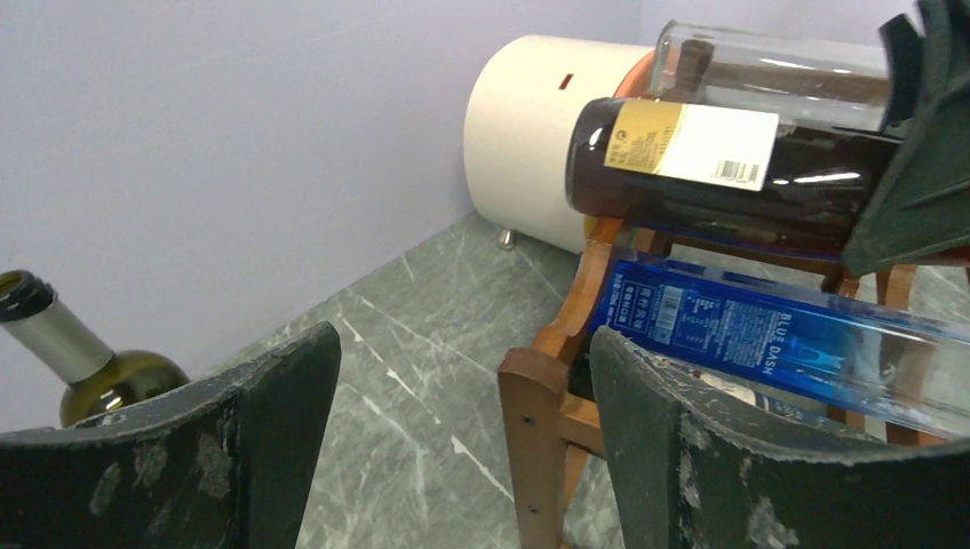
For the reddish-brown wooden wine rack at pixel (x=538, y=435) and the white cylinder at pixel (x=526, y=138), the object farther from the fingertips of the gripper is the white cylinder.
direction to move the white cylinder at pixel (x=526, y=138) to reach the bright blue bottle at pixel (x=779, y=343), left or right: right
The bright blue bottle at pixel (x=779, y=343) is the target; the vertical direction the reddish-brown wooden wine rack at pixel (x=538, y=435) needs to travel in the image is up.
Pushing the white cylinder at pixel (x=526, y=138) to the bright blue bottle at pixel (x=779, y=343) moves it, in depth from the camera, closer
